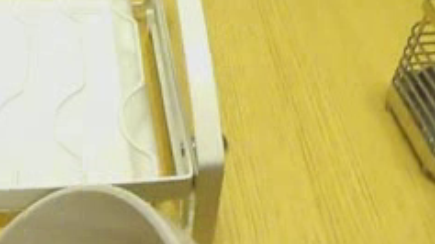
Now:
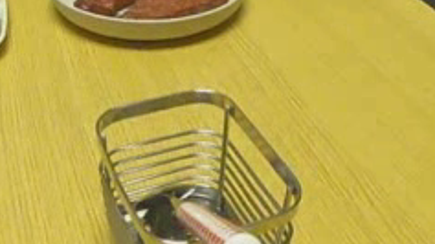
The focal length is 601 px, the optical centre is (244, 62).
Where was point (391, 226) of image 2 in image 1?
out of view
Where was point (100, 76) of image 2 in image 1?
out of view
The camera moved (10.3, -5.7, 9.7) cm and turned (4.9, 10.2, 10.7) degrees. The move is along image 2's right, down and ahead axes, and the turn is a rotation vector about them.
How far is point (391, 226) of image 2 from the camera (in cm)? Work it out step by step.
Match in image 1: out of view, so can't triangulate
Depth by eye ≈ 32.7 cm
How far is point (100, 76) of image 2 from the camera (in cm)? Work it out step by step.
Match in image 1: out of view, so can't triangulate
Depth by eye ≈ 45.8 cm
